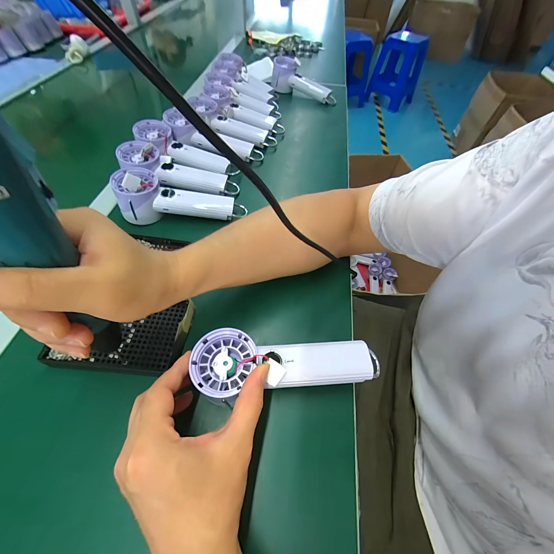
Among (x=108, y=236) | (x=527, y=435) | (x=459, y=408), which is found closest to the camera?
(x=108, y=236)

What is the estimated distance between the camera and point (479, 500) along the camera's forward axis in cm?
24.5

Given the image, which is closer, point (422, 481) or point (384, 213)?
point (384, 213)

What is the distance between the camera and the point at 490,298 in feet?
0.81

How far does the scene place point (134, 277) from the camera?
167mm

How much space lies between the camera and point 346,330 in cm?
30.9

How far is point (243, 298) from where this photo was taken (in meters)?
0.33

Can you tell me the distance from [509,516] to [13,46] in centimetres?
149.2

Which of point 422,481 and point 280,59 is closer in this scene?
point 422,481

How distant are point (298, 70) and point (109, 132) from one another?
855 mm

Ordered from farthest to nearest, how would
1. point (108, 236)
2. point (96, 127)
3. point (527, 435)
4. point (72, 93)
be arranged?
1. point (96, 127)
2. point (72, 93)
3. point (527, 435)
4. point (108, 236)

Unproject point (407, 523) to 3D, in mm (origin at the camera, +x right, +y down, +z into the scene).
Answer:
(162, 307, 314)

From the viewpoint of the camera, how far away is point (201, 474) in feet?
0.52

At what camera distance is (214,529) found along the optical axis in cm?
15.5

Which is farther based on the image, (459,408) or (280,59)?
(280,59)

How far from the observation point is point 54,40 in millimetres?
899

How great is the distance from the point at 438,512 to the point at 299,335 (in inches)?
11.27

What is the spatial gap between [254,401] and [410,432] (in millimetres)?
277

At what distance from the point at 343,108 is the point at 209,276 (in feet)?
2.23

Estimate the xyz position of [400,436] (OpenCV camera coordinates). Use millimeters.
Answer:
(173, 223, 351)

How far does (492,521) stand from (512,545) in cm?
2.3

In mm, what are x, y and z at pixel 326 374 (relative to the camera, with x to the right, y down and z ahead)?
(48, 96, 246)

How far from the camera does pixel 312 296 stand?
1.085ft
